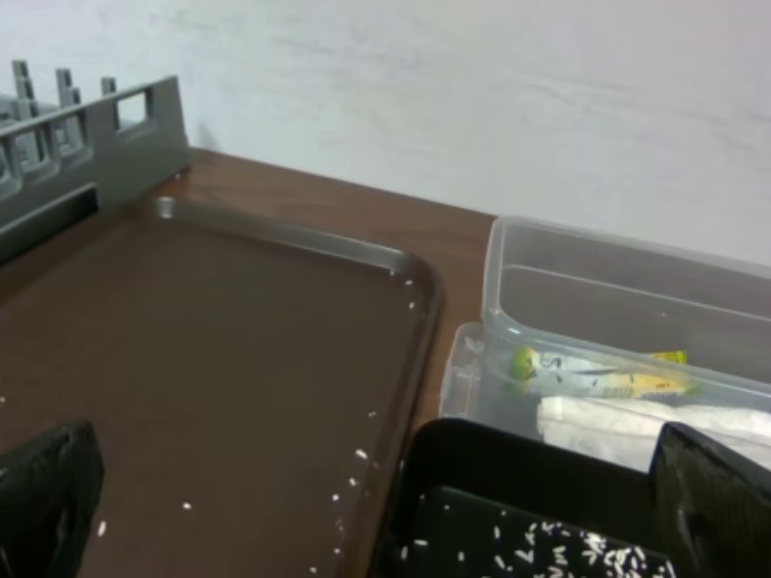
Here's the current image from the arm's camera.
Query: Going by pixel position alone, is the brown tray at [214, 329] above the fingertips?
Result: yes
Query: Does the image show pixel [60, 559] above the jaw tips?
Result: no
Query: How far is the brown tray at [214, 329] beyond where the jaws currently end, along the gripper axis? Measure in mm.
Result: 257 mm
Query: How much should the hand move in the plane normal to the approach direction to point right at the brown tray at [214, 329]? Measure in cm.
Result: left: 10.7 cm; down: 12.7 cm
